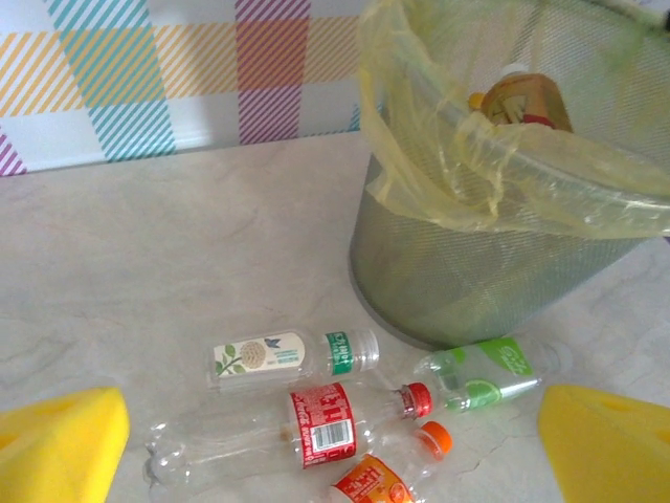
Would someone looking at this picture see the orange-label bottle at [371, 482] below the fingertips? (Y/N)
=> Y
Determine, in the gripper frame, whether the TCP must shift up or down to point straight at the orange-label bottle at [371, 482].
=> down
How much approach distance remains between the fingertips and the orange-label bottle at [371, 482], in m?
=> 0.139
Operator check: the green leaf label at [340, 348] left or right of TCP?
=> right
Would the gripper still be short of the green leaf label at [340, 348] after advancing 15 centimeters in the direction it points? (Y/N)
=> Y
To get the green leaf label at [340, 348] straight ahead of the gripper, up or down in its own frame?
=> down
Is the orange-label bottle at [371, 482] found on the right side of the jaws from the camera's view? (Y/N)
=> Y
